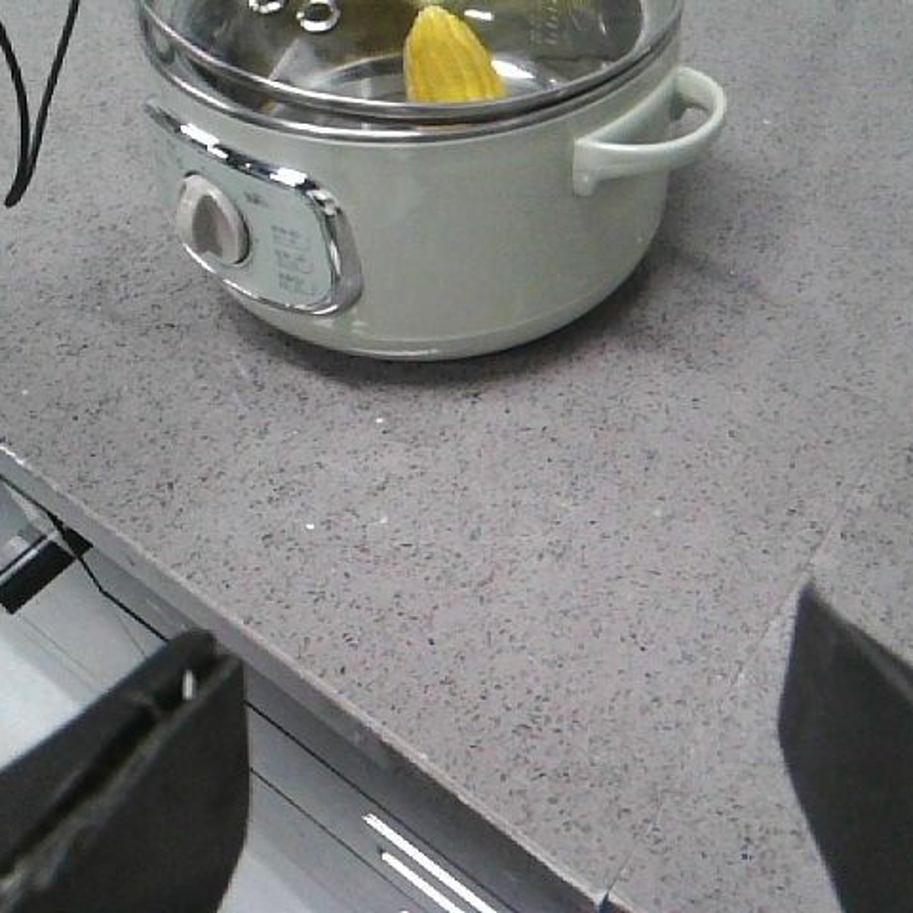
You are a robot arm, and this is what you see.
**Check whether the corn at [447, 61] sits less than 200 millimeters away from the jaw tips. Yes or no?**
no

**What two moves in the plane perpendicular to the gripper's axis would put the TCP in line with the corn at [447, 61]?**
left by 1.0 inches / up by 3.1 inches

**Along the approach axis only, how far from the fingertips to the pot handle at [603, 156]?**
roughly 10.8 inches

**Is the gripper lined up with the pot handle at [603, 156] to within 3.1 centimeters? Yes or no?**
no

